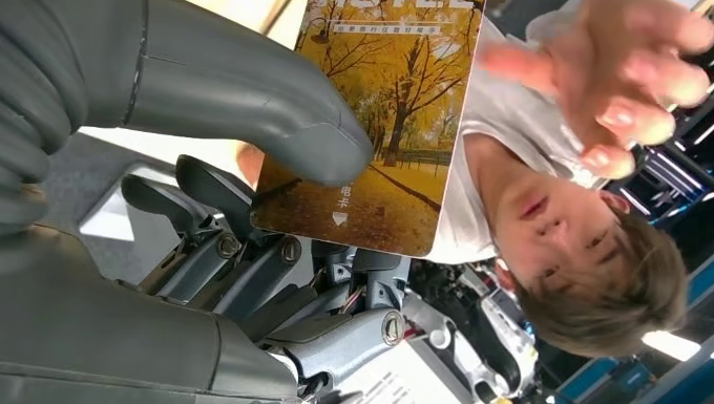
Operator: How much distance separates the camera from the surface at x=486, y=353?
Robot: Approximately 1.74 meters.
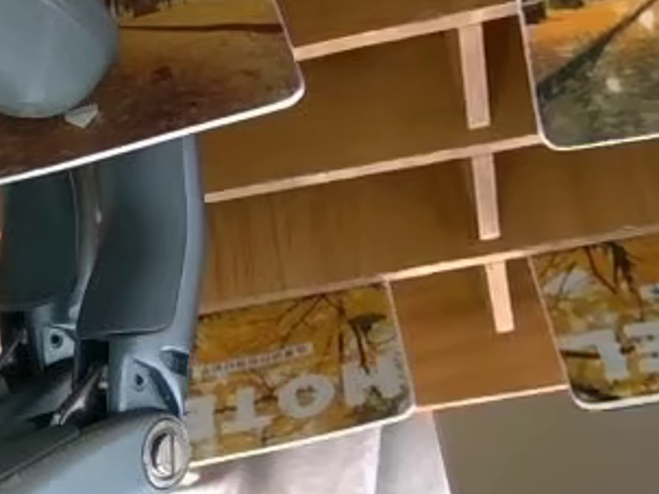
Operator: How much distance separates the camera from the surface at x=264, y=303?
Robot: Approximately 0.17 meters.
